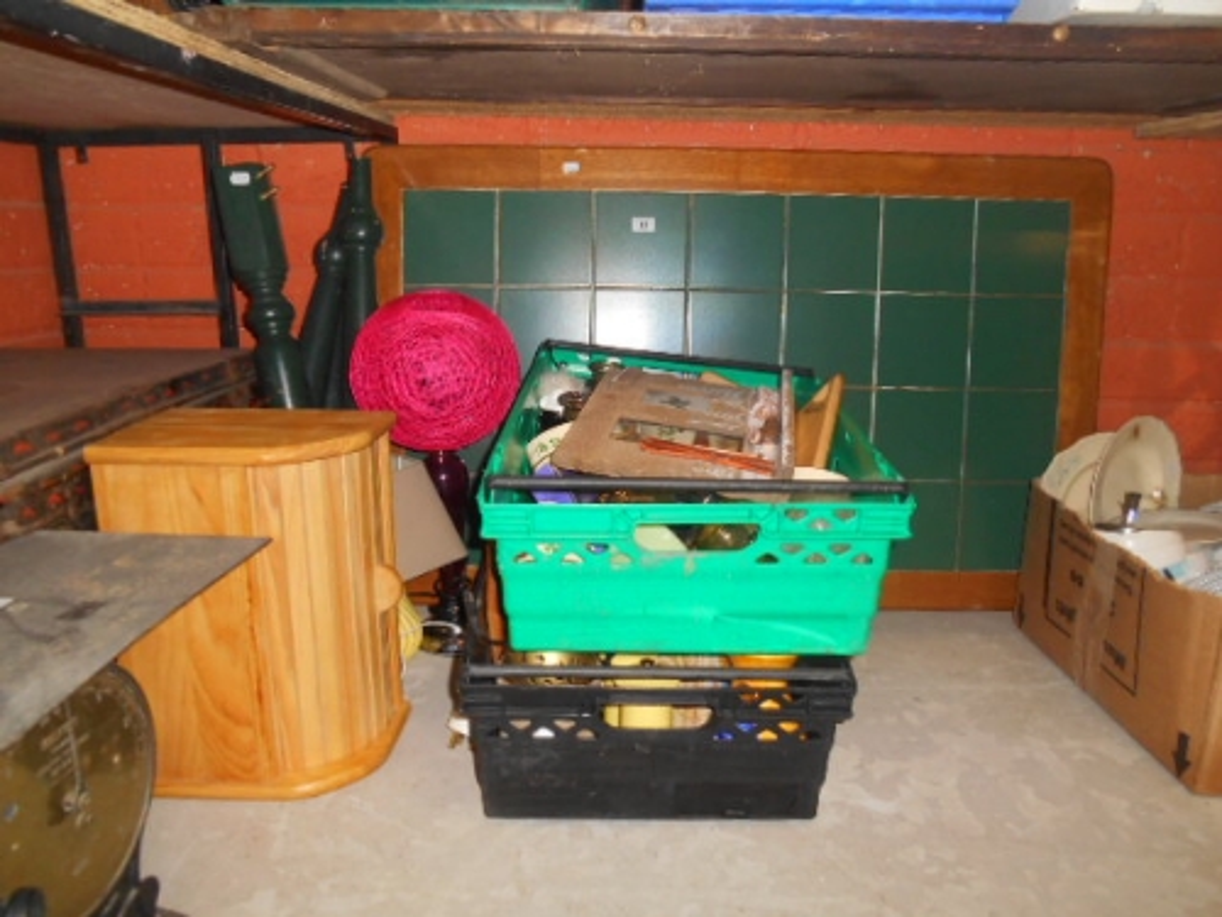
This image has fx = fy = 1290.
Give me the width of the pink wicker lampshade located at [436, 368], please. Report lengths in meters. about 0.196 m
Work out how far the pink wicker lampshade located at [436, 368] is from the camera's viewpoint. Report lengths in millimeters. about 1528 mm
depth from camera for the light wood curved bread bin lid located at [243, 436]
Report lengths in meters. about 1.307 m
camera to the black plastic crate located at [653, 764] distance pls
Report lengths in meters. about 1.301 m
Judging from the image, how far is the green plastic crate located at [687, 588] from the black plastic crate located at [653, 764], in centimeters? about 19.5 cm
